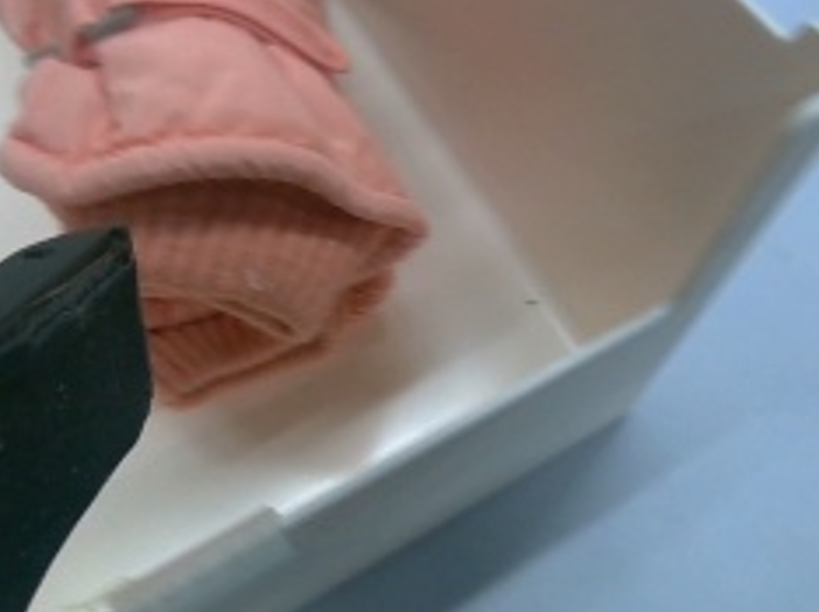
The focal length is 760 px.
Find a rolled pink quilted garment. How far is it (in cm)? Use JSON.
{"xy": [194, 187], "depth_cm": 15.5}
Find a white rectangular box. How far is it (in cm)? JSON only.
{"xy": [691, 187], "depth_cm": 17.4}
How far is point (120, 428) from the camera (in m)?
0.084
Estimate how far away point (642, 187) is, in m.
0.189
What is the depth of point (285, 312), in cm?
16.6
